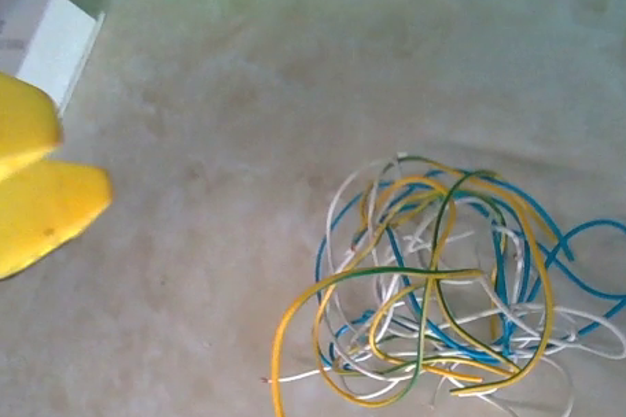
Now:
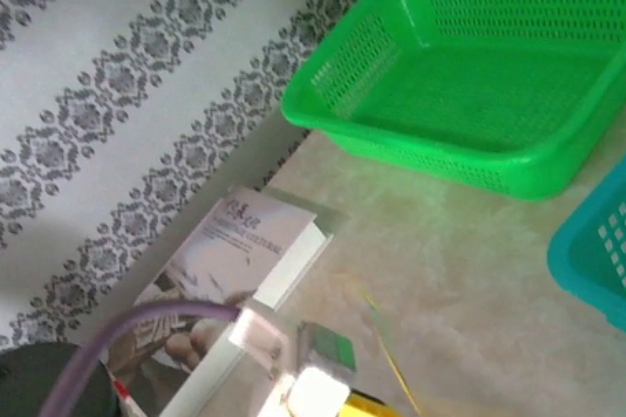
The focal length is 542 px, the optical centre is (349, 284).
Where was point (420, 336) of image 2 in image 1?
[208, 89]
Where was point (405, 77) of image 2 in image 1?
out of view
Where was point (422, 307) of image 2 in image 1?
[208, 53]
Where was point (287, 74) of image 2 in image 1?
out of view
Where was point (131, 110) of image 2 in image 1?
out of view
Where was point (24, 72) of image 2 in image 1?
out of view
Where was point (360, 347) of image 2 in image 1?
[144, 133]
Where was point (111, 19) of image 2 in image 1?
out of view
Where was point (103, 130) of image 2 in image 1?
out of view
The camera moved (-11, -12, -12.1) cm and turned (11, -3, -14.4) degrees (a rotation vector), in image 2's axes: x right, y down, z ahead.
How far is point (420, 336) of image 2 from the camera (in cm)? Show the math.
In image 1: (208, 89)
Lens distortion: small
Corrected for the turn = (208, 89) rotated by (-11, 3, 14.4) degrees = (281, 177)
Parallax in y = 177 - 336 = -159 px
Pixels from centre = 177 - 284 = -107 px
Depth = (focal length * move down - pixels from centre * move ahead) / parallax = (542 * (-12) - (-107) * (-12.1)) / (-159) = (-6504 - 1294.7) / (-159) = -7798.7 / (-159) = 49.0 cm
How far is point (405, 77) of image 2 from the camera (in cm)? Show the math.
In image 1: out of view, so can't triangulate
Depth: about 70.0 cm
